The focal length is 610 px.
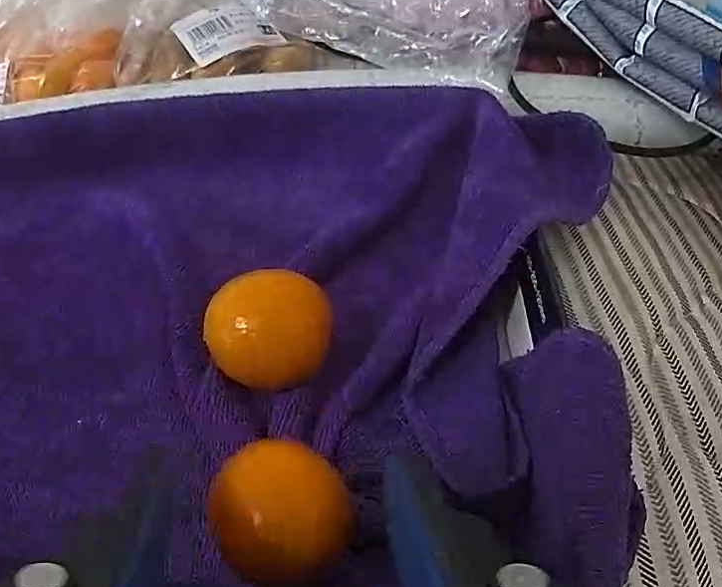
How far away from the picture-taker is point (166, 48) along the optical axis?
0.29 metres

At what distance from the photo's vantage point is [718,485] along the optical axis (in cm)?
14.8

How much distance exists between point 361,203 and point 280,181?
37 millimetres

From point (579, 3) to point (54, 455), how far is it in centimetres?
29.2

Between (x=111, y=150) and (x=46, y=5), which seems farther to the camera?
(x=46, y=5)

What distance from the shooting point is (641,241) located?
0.736ft

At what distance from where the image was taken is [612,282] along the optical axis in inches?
8.20

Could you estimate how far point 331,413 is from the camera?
159mm

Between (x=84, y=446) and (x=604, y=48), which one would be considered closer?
(x=84, y=446)

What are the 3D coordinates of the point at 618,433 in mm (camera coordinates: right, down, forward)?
(57, 30, 123)

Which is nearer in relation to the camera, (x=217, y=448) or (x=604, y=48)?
(x=217, y=448)

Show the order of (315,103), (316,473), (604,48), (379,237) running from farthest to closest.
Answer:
1. (604,48)
2. (315,103)
3. (379,237)
4. (316,473)

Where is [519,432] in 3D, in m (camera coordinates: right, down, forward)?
(0.040, 0.034, 0.148)

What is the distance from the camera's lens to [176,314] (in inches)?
7.40

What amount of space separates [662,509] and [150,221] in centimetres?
19.9

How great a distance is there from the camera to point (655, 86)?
0.24m

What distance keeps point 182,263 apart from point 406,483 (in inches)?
5.12

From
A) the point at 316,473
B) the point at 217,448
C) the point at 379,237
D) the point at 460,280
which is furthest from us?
the point at 379,237

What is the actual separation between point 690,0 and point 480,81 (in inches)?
9.39

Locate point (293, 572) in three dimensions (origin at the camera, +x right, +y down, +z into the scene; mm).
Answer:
(-12, 56, 114)

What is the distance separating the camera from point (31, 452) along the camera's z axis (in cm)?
15.6

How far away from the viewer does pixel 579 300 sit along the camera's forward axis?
0.20 metres

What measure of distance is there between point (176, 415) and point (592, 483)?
11.0 cm
